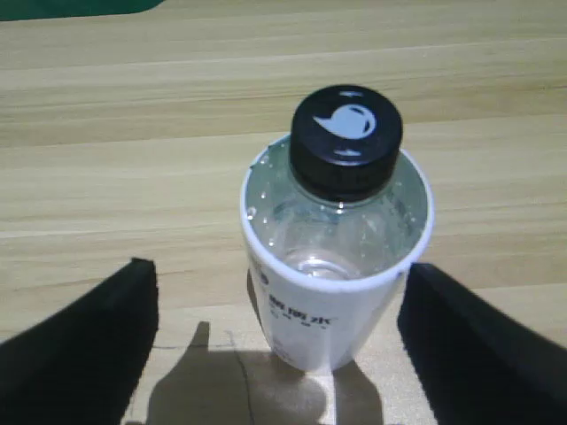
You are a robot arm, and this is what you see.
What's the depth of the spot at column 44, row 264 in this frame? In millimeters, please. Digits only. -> 293
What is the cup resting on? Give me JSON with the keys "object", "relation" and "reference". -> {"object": "cup", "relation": "on", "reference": "wood-grain table"}
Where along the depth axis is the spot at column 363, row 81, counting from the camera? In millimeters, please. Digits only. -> 372
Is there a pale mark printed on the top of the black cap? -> Yes, there is.
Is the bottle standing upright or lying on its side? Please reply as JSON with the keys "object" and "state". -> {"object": "bottle", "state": "upright"}
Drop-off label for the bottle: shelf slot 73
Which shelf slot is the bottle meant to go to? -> The bottle is meant to go to shelf slot 73.
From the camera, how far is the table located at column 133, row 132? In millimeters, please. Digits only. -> 349
